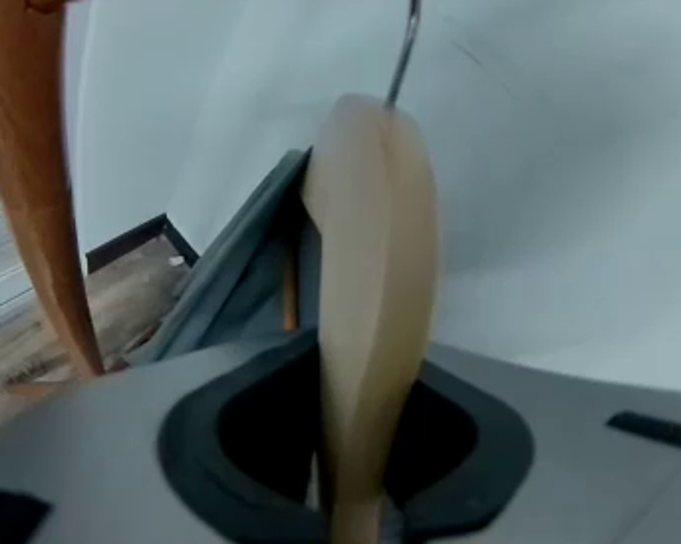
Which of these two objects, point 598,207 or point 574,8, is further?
point 598,207

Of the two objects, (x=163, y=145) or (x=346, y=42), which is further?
(x=163, y=145)

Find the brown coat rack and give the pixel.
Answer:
[16, 78]

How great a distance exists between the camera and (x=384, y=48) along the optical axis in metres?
0.300

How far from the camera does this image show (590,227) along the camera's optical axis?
30.9 centimetres

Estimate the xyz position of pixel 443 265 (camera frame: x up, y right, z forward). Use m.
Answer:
(0.006, 0.143, 0.412)

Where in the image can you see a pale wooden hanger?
(372, 257)

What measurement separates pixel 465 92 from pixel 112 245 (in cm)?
77.0

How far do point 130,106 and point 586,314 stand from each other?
2.473 ft

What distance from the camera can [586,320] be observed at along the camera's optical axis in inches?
14.34

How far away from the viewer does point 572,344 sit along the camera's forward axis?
389 mm

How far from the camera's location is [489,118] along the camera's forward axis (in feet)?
0.970

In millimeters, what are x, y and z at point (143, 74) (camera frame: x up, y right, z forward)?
(281, -305, 335)

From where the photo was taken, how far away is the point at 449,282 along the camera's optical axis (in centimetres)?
42.1

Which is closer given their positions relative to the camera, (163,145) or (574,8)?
(574,8)

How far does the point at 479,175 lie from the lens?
1.096 ft

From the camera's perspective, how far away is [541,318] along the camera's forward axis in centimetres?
39.1

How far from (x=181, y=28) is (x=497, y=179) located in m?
0.492

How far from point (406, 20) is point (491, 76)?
0.126 m
